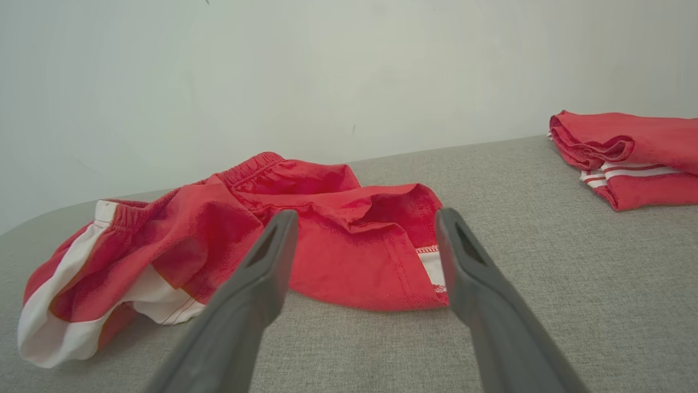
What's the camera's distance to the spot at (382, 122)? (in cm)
61.0 cm
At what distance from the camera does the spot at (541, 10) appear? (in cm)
49.0 cm
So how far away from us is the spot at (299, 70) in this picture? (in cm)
59.4 cm
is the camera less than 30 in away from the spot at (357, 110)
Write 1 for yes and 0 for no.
1
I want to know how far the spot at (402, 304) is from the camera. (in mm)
209 mm
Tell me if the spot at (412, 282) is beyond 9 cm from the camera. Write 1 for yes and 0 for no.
1
